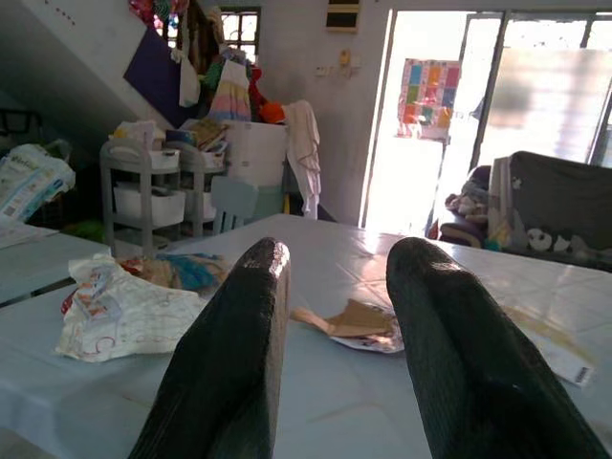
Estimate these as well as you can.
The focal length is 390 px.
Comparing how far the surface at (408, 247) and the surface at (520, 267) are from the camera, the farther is the surface at (520, 267).
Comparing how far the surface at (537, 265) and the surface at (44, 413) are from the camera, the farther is the surface at (537, 265).
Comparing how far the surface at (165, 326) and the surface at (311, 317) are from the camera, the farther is the surface at (311, 317).
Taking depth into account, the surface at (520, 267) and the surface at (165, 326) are 0.728 m apart.
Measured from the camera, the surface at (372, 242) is 0.818 m away.
